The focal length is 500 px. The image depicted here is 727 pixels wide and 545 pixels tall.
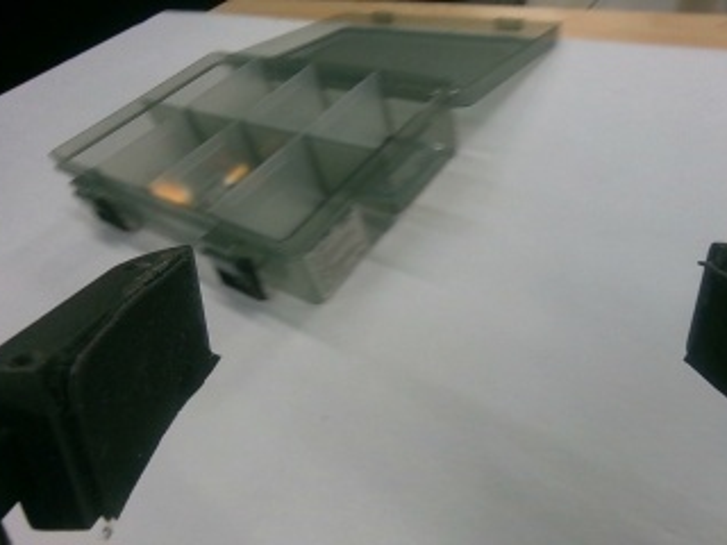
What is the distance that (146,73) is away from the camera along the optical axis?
1.593 ft

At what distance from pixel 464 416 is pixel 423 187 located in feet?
0.422

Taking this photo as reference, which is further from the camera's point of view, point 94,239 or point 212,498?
point 94,239

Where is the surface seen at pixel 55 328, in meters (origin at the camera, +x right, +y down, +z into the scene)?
(-0.038, 0.007, 0.065)

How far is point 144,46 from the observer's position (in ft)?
1.820

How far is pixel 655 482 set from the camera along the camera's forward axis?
13.0 cm

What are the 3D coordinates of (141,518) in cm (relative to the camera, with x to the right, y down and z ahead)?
(-7.3, 8.2, 17.1)

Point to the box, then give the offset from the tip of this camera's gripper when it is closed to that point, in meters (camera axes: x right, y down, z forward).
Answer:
(294, 146), offset (-0.052, -0.067, 0.130)

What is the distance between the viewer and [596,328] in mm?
170

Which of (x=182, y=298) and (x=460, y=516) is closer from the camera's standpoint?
(x=182, y=298)

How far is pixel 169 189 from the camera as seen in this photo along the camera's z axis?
0.827ft

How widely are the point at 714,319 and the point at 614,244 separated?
129mm

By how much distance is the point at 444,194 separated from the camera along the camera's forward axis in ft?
0.811

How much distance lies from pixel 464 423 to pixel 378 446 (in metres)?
0.029

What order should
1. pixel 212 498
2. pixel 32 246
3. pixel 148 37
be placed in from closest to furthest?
pixel 212 498 → pixel 32 246 → pixel 148 37

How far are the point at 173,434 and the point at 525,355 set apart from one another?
13.3 cm

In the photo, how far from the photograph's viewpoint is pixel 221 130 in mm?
287

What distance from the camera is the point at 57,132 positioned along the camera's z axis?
43.4cm
